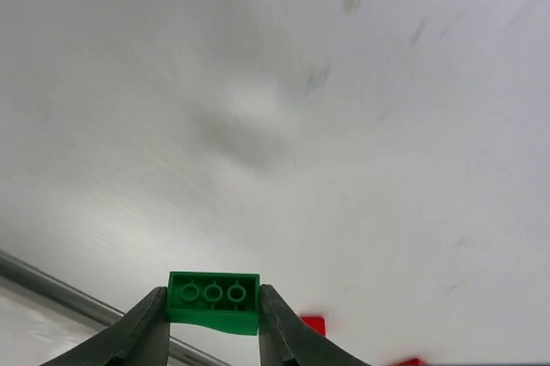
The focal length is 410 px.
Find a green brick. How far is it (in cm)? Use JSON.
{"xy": [219, 301], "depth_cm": 13.8}
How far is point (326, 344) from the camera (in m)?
0.090
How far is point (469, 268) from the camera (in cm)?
21.5
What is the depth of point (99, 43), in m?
0.151
